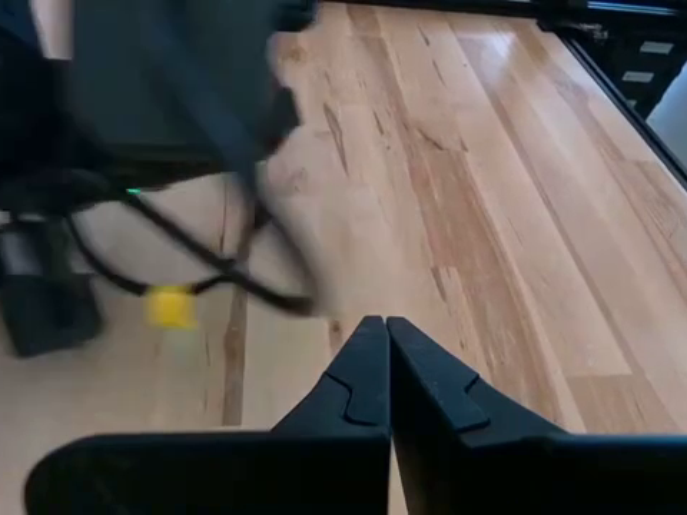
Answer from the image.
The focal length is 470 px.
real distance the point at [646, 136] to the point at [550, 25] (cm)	24
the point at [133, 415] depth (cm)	22
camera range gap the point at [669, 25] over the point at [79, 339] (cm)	42
